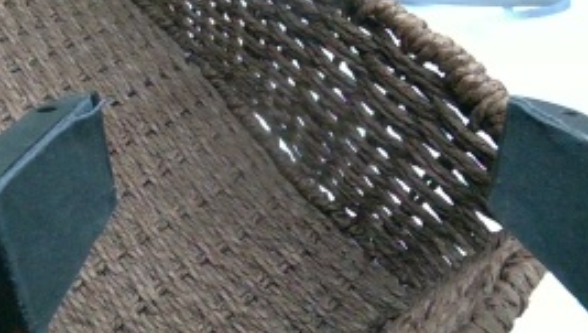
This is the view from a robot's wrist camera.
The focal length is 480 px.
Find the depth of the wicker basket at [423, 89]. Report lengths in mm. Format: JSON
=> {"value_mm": 164}
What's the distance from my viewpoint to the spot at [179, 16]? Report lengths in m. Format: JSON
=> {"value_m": 0.271}
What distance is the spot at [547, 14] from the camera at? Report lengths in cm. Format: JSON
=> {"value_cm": 38.4}
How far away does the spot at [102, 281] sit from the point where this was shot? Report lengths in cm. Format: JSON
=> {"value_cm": 20.7}
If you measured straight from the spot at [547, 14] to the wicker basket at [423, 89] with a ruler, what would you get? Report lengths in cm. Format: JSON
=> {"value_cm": 28.6}
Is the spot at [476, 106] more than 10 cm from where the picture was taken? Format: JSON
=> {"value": true}
